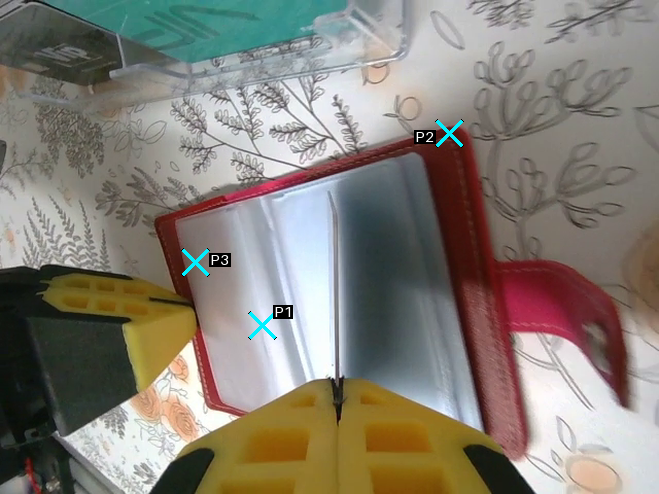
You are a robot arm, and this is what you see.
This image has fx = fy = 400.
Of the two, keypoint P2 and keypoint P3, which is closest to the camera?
keypoint P2
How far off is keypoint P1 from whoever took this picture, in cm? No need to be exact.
17 cm
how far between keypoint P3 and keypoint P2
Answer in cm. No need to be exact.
13 cm
